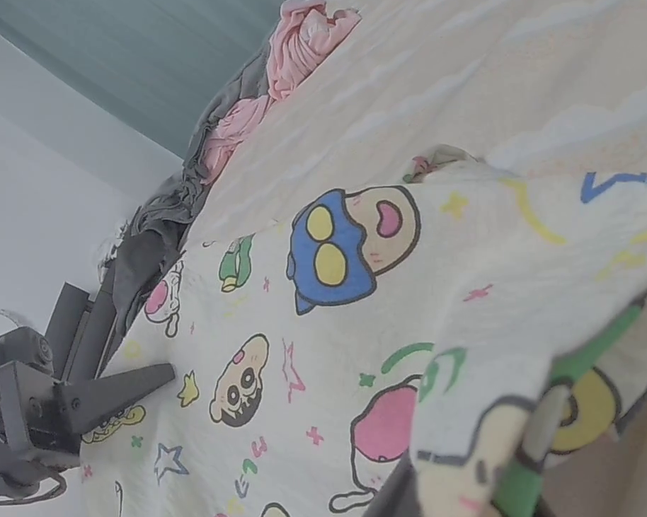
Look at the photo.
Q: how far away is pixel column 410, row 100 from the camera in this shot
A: approx. 21.8 cm
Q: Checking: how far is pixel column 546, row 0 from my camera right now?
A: approx. 14.4 cm
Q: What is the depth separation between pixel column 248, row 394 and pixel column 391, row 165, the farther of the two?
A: approx. 3.2 cm
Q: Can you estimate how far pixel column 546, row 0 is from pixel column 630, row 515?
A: approx. 22.7 cm
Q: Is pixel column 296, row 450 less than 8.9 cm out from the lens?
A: no
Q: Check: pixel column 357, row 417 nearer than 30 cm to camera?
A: yes
